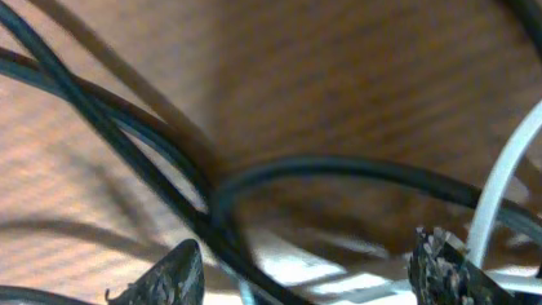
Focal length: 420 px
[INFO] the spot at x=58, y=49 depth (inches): 4.4
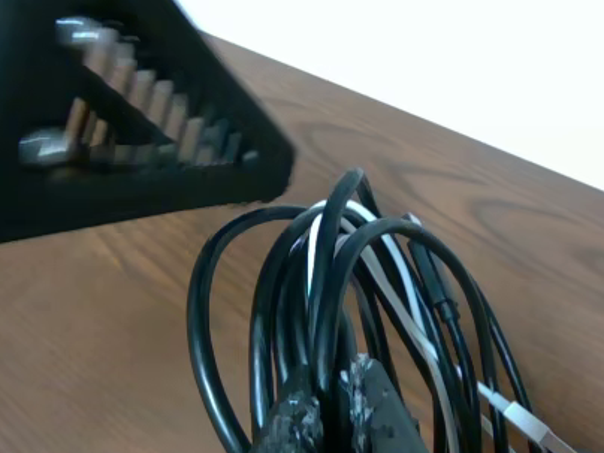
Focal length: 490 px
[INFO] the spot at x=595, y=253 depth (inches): 17.1
